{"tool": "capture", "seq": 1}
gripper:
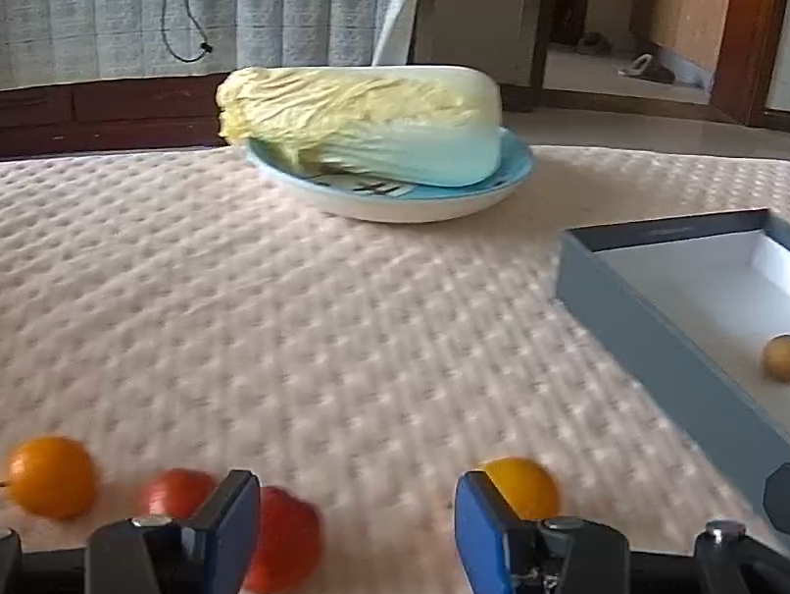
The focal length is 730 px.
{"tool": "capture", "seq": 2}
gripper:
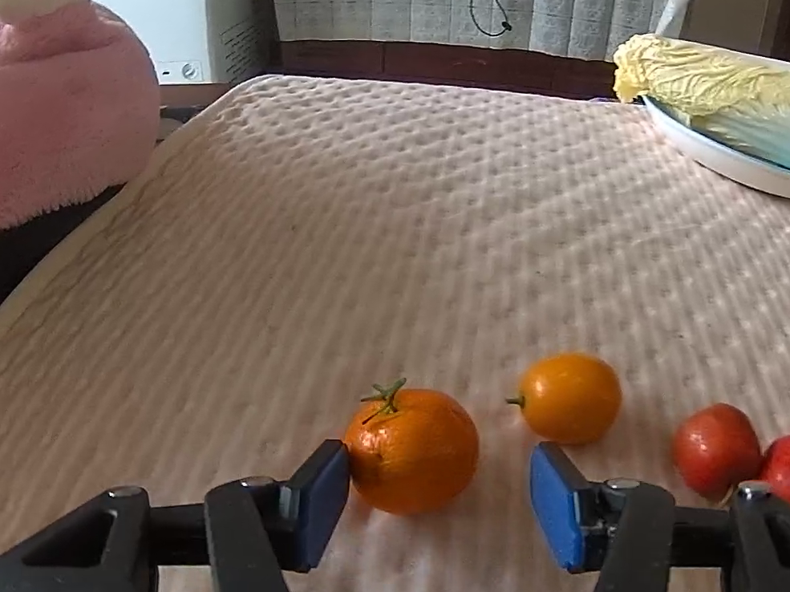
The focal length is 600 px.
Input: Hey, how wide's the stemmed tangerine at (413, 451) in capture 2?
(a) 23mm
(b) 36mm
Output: (b) 36mm
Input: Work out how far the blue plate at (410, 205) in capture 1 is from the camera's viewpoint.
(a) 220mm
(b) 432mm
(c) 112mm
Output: (b) 432mm
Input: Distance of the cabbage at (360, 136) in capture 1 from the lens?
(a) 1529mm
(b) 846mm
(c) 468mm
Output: (c) 468mm
